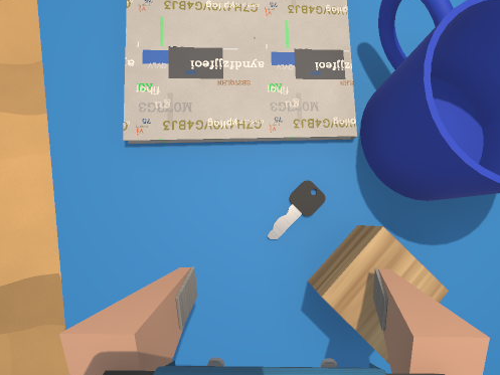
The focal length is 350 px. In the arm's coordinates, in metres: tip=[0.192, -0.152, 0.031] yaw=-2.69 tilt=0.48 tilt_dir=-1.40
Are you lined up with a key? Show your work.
Key: at (298, 207)
Spot straight below the gripper: (278, 269)
Error right in the picture ≈ 0.011 m
Error up in the picture ≈ 0.037 m
Picture right, in the arm's axes = (cos(yaw), sin(yaw)) = (cos(-2.69), sin(-2.69)) = (-0.900, -0.436)
Picture up, in the arm's axes = (-sin(yaw), cos(yaw)) = (0.436, -0.900)
Move = error right · picture right + error up · picture up = 0.011 · (-0.900, -0.436) + 0.037 · (0.436, -0.900) = (0.006, -0.038) m
New position = tip + move = (0.192, -0.152) + (0.006, -0.038) = (0.198, -0.190) m
Length of the move = √(0.006² + (-0.038)²) = 0.038 m
Lined up (within 0.02 m)? 0.038 ≥ 0.02, so no
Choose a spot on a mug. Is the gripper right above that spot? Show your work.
Mug: at (485, 97)
Spot straight below the gripper: (278, 269)
Error right in the picture ≈ 0.129 m
Error up in the picture ≈ 0.108 m
Picture right, in the arm's axes = (cos(yaw), sin(yaw)) = (cos(-2.69), sin(-2.69)) = (-0.900, -0.436)
Picture up, in the arm's axes = (-sin(yaw), cos(yaw)) = (0.436, -0.900)
Move = error right · picture right + error up · picture up = 0.129 · (-0.900, -0.436) + 0.108 · (0.436, -0.900) = (-0.069, -0.153) m
New position = tip + move = (0.192, -0.152) + (-0.069, -0.153) = (0.123, -0.305) m
Length of the move = √((-0.069)² + (-0.153)²) = 0.168 m
Lined up (within 0.02 m)? 0.168 ≥ 0.02, so no
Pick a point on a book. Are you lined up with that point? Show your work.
Book: at (236, 34)
Spot straight below the gripper: (278, 269)
Error right in the picture ≈ -0.029 m
Error up in the picture ≈ 0.143 m
Picture right, in the arm's axes = (cos(yaw), sin(yaw)) = (cos(-2.69), sin(-2.69)) = (-0.900, -0.436)
Picture up, in the arm's axes = (-sin(yaw), cos(yaw)) = (0.436, -0.900)
Move = error right · picture right + error up · picture up = -0.029 · (-0.900, -0.436) + 0.143 · (0.436, -0.900) = (0.088, -0.116) m
New position = tip + move = (0.192, -0.152) + (0.088, -0.116) = (0.280, -0.268) m
Length of the move = √(0.088² + (-0.116)²) = 0.146 m
Lined up (within 0.02 m)? 0.146 ≥ 0.02, so no
